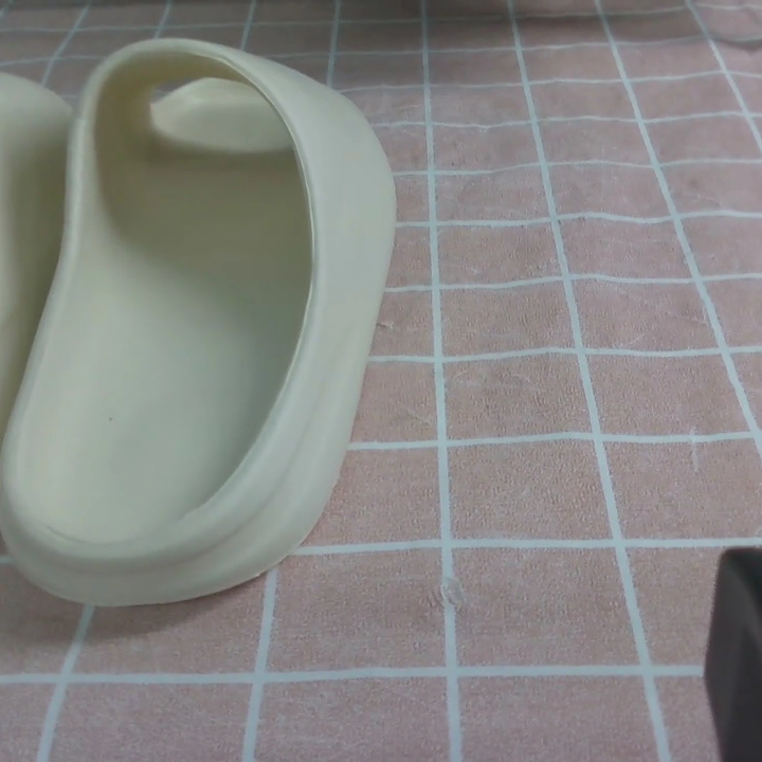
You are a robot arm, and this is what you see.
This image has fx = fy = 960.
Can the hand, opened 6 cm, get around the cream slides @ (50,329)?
no

